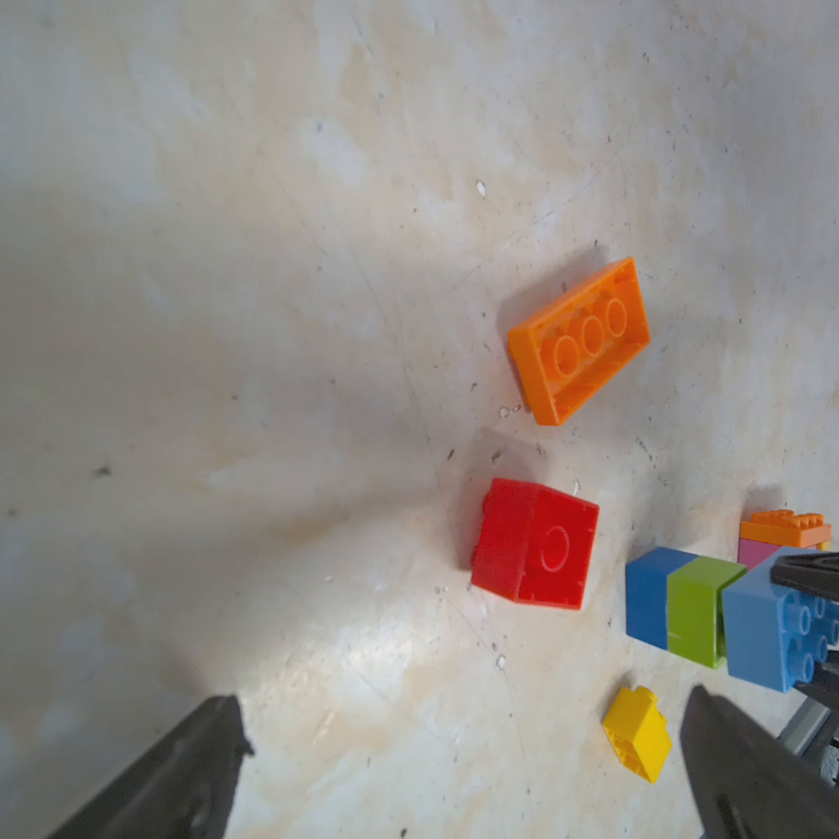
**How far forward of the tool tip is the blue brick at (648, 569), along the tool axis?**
~3.6 inches

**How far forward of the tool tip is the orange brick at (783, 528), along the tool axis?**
~6.1 inches

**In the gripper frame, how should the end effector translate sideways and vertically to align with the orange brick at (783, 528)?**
right by 7.4 inches, down by 2.8 inches

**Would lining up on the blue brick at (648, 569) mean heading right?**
yes

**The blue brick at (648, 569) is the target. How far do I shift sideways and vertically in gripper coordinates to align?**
right by 3.2 inches, down by 1.7 inches

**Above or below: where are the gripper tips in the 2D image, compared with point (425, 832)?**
above

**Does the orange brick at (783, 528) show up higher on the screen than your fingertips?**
yes

